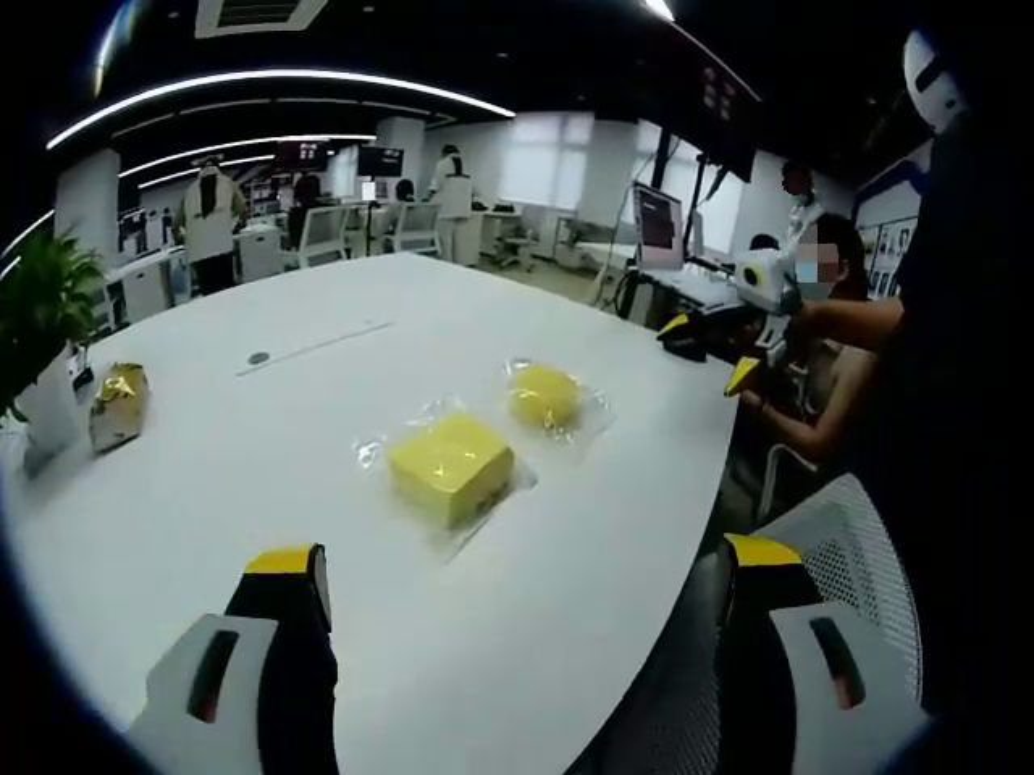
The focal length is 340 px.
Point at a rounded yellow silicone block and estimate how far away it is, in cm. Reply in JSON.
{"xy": [543, 394], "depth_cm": 37.6}
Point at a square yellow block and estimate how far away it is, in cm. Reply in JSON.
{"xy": [449, 467], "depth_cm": 25.9}
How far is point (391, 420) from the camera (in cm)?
35.8
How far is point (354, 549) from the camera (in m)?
0.218
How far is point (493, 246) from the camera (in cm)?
462.5
